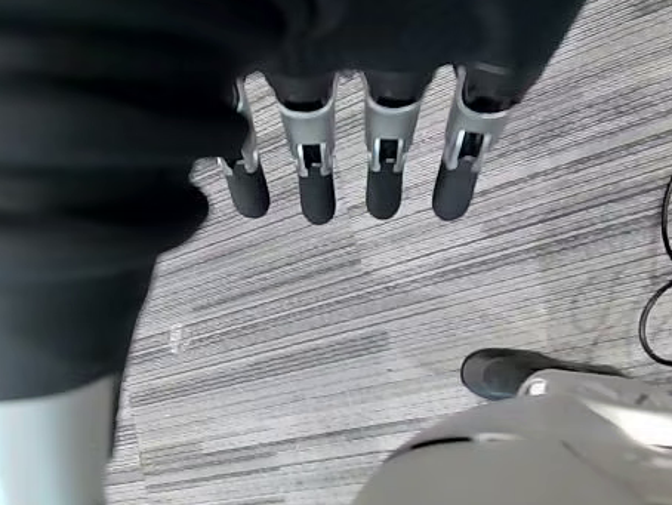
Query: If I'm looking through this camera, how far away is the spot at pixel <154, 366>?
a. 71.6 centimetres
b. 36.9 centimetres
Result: a. 71.6 centimetres
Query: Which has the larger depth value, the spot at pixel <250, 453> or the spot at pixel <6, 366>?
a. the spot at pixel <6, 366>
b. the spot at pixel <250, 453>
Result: b. the spot at pixel <250, 453>
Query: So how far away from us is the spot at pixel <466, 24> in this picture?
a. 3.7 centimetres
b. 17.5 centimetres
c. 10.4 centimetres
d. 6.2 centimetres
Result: d. 6.2 centimetres
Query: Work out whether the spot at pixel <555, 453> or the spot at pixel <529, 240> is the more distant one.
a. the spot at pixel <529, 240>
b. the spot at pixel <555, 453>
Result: a. the spot at pixel <529, 240>
